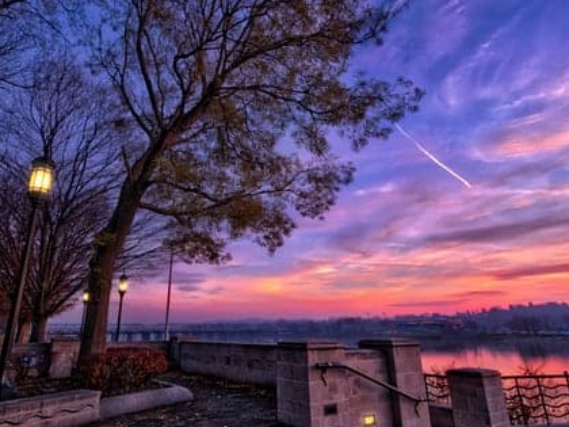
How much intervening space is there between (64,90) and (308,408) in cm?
1529

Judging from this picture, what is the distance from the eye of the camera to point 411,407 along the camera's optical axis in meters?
8.45

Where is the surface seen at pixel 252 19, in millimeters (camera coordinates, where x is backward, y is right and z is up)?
(-10531, -955, 5621)

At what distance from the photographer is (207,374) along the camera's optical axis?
1278 cm

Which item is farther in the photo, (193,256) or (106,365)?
(193,256)

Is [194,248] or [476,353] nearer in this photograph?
[194,248]

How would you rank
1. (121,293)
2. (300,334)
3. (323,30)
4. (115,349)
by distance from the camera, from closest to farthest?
(323,30)
(115,349)
(121,293)
(300,334)

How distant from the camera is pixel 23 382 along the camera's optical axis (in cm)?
1012

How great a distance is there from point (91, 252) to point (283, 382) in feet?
54.2

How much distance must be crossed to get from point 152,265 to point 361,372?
16.9 metres

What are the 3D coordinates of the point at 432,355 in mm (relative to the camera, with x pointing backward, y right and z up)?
(-81531, 29369, -28428)

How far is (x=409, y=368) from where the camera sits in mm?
8749

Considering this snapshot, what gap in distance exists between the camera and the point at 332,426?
6511 millimetres

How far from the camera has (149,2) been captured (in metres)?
10.4

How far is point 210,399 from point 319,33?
9.94 meters

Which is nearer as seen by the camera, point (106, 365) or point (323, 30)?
point (106, 365)

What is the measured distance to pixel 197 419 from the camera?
6880 millimetres

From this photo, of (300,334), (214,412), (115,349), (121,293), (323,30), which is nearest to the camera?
(214,412)

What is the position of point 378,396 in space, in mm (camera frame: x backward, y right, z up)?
(-8076, 1841, -3663)

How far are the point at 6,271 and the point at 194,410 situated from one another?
536 inches

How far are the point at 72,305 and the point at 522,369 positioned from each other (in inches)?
1063

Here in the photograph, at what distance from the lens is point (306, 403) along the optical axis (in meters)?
6.27

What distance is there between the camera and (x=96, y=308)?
10051mm
